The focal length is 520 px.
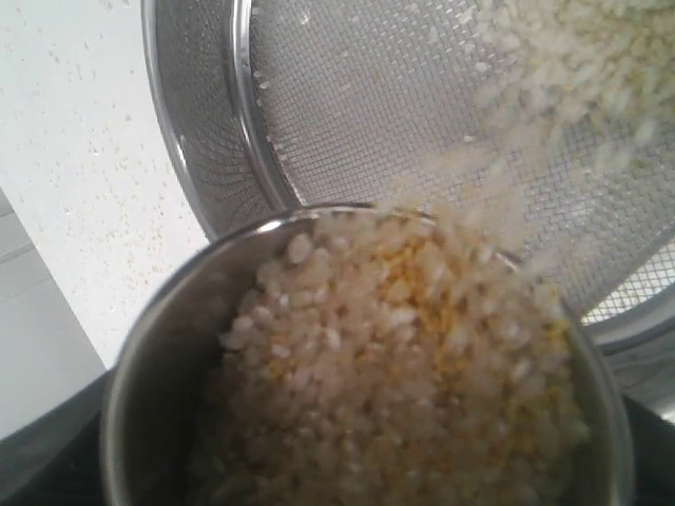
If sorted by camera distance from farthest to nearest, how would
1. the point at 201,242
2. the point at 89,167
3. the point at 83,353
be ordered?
the point at 83,353, the point at 89,167, the point at 201,242

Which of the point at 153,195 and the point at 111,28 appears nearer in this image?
the point at 111,28

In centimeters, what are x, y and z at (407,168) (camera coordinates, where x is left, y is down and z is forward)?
(-2.7, -2.4, 20.0)

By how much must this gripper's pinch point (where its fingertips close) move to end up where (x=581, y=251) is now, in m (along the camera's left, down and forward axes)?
(-0.079, -0.025, 0.052)

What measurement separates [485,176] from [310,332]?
11.3cm

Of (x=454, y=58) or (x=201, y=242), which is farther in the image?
(x=201, y=242)

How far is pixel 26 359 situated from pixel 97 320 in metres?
0.484

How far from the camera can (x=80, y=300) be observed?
1.554 feet

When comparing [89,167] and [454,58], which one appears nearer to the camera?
[454,58]

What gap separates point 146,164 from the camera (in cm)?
31.9

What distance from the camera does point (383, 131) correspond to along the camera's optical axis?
19.8 centimetres

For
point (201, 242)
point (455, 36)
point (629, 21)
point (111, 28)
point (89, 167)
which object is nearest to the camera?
point (629, 21)

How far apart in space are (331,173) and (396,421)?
15.5 centimetres

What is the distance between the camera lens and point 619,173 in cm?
15.5

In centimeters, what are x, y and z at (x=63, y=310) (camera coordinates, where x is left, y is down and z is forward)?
(46.5, 13.8, 89.6)

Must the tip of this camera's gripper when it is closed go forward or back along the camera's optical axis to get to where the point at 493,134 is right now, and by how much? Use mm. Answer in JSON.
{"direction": "forward", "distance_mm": 54}

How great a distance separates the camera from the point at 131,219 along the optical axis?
0.358 metres

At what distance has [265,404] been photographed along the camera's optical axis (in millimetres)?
88

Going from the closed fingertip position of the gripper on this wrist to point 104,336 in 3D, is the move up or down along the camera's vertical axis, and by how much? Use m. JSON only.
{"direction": "down", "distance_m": 0.066}

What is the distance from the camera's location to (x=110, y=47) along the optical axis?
0.948 ft

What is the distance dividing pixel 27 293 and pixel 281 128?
80.7 centimetres

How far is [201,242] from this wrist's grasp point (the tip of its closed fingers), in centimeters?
21.9

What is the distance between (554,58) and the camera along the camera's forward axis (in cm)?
15.4

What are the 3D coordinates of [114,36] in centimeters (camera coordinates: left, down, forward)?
(12.0, -10.4, 28.3)

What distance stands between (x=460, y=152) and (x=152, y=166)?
0.669 ft

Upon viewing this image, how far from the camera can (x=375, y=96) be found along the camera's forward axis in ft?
0.635
